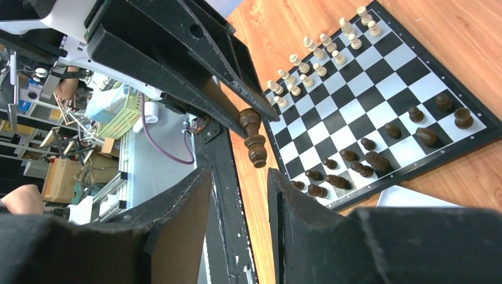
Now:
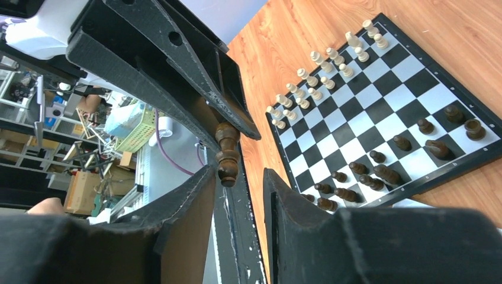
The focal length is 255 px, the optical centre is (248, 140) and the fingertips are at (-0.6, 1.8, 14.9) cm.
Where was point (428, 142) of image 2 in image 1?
[419, 130]
